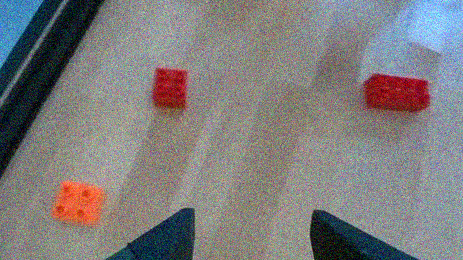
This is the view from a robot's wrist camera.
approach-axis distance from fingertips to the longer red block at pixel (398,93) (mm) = 244
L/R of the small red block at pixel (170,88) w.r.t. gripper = left
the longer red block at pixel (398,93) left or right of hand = right
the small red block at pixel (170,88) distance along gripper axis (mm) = 207
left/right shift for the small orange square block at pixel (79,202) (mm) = left by 134
